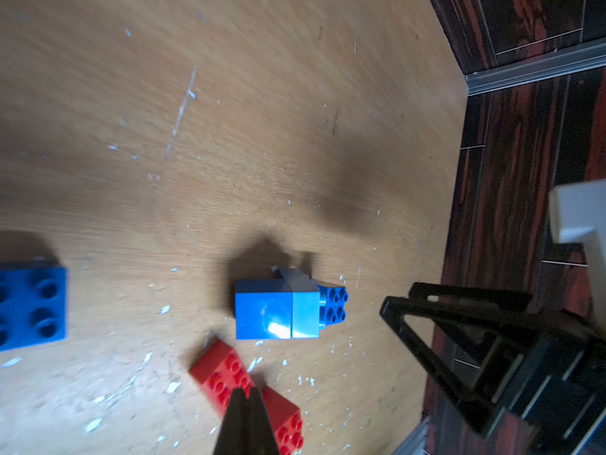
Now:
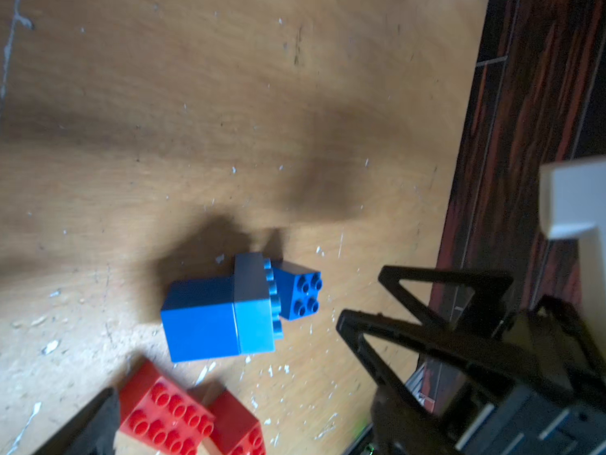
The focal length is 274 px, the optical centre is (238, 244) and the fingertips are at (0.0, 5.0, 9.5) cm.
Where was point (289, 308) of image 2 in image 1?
[323, 314]
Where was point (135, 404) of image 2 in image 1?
[214, 368]
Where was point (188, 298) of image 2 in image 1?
[257, 288]
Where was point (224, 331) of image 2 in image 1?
[283, 315]
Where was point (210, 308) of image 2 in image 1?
[275, 295]
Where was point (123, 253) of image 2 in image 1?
[216, 249]
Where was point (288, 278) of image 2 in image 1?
[323, 289]
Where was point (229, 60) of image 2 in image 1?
[293, 127]
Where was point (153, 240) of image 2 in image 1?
[234, 243]
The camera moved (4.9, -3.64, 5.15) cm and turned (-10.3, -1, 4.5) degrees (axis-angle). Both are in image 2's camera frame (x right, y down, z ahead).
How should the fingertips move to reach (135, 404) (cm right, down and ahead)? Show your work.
Same point in image 1: (214, 368)
Lens distortion: small
Corrected for the turn = (214, 368) rotated by (10.3, 1, -4.5) degrees = (227, 314)
Disparity in x = 227 - 135 = 92 px
Pixels from centre = 227 - 238 = -11 px
Depth = (focal length * move right - pixels from centre * move ahead) / disparity = (274 * 4.9 - (-11) * 5.15) / 92 = (1342.6 - (-56.65)) / 92 = 1399.25 / 92 = 15.2 cm
Right of the camera ≈ -5.8 cm
Down from the camera ≈ 8.3 cm
From the fingertips = (right, down, depth) - fingertips = (-5.8, 8.3, 15.2) - (0.0, 5.0, 9.5) = (-5.8, 3.3, 5.7) cm
Would closing now pinch that exact spot? no
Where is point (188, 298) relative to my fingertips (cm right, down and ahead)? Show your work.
Same point in image 1: (257, 288)
Lens distortion: small
Corrected for the turn = (257, 288) rotated by (10.3, 1, -4.5) degrees = (263, 237)
Disparity in x = 263 - 188 = 75 px
Pixels from centre = 263 - 238 = 25 px
Depth = (focal length * move right - pixels from centre * move ahead) / disparity = (274 * 4.9 - 25 * 5.15) / 75 = (1342.6 - 128.75) / 75 = 1213.85 / 75 = 16.2 cm
Right of the camera ≈ -3.0 cm
Down from the camera ≈ 3.0 cm
From the fingertips = (right, down, depth) - fingertips = (-3.0, 3.0, 16.2) - (0.0, 5.0, 9.5) = (-3.0, -2.0, 6.7) cm
Would closing now pinch that exact spot? no
